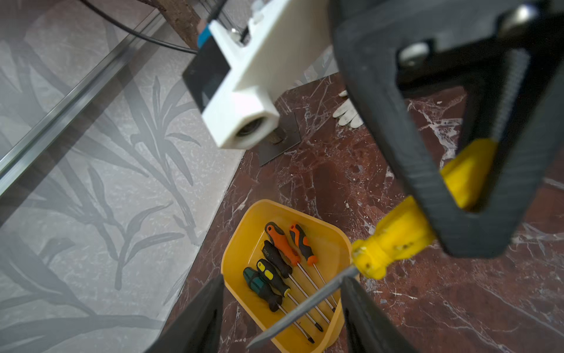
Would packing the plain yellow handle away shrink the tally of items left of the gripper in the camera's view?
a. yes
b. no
b
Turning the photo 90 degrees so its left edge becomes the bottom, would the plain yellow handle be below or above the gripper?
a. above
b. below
a
